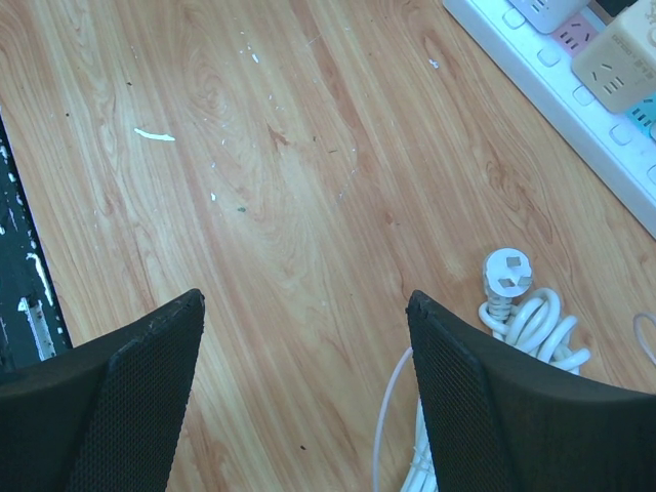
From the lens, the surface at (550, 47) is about 35 cm away.
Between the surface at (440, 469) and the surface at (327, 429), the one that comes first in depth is the surface at (440, 469).
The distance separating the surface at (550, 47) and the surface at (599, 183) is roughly 12 cm.
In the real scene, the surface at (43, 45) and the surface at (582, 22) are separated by 44 cm, point to point.
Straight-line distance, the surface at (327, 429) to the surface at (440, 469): 23 cm.
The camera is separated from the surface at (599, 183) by 37 cm.
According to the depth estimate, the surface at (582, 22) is 35 cm from the camera.
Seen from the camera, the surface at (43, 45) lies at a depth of 36 cm.
